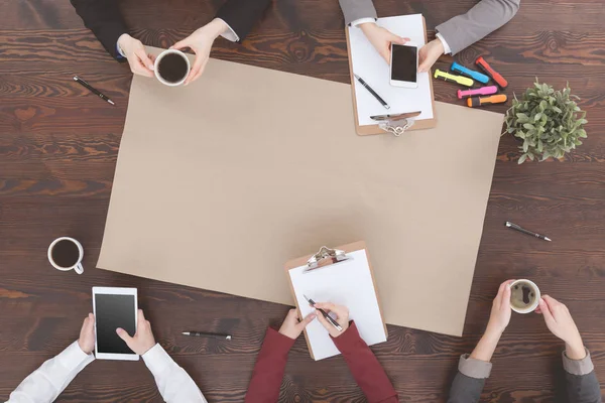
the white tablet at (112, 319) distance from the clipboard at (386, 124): 95 cm
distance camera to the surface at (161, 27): 173 cm
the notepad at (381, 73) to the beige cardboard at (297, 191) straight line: 41 cm
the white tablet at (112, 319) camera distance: 170 cm
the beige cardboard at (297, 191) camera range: 170 cm
